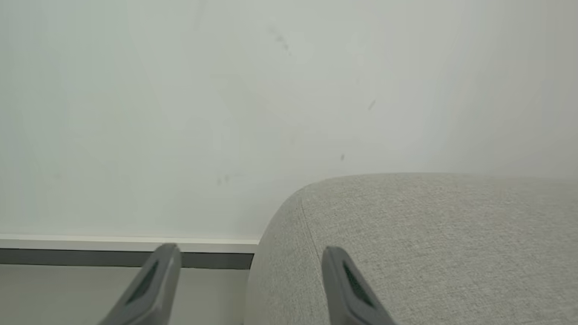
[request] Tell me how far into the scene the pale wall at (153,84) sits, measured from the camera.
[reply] approx. 21.6 in
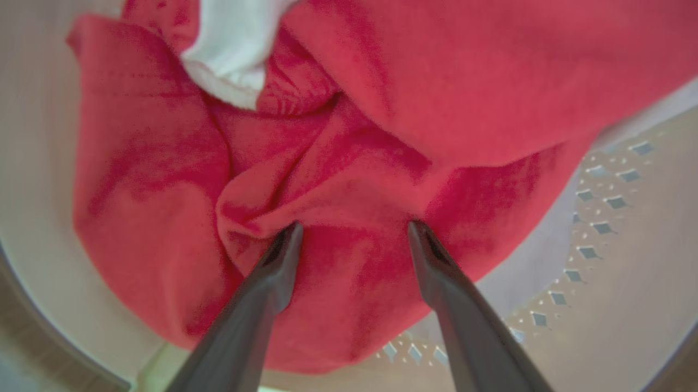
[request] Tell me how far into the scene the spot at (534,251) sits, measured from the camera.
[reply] approx. 5.5 in
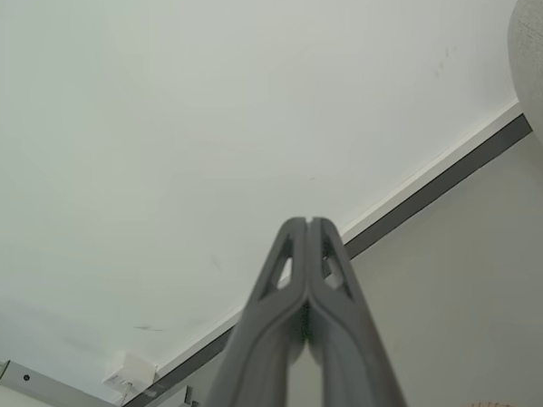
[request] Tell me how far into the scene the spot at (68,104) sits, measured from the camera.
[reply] approx. 28.7 in
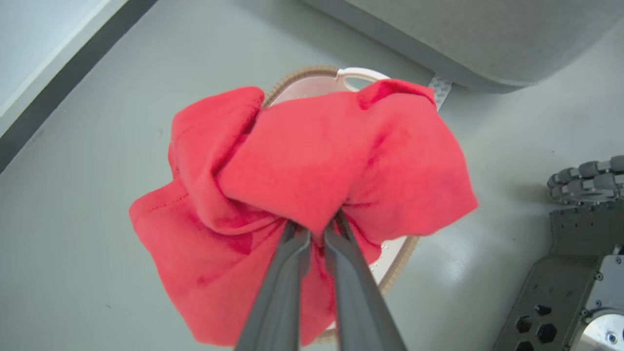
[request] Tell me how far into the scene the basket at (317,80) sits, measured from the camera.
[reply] approx. 12.1 in
